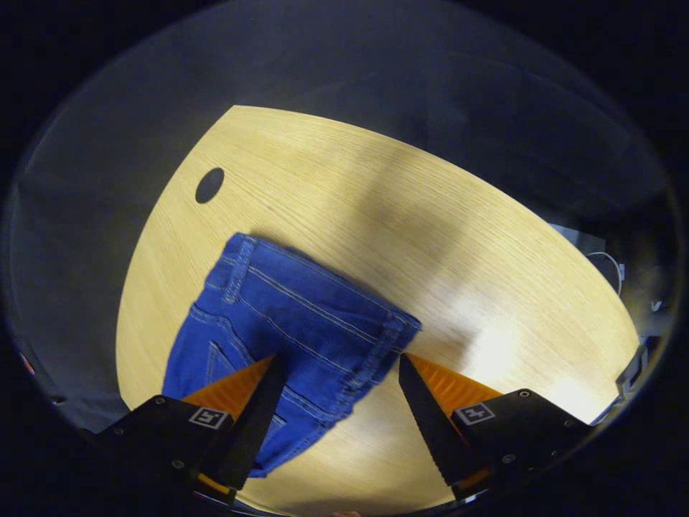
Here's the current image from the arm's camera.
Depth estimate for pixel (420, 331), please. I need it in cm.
It's 14.4 cm away.
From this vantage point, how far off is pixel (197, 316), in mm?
Roughly 182 mm.
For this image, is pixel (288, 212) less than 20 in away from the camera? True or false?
true
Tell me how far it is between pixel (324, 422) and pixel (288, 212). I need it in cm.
Looks like 20.1 cm.
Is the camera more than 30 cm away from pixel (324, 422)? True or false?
false
